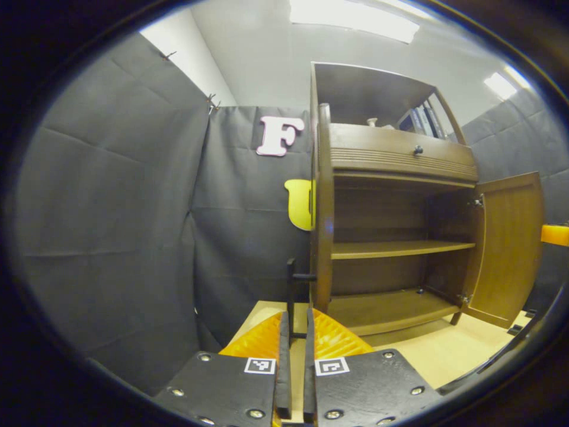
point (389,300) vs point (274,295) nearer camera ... point (389,300)
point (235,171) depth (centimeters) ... 114.3
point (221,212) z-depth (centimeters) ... 107.1
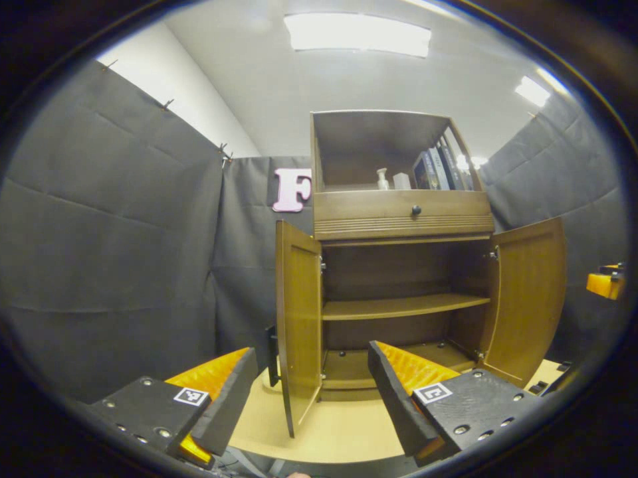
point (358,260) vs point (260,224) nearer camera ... point (358,260)
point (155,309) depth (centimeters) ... 68.6
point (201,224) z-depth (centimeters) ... 112.1
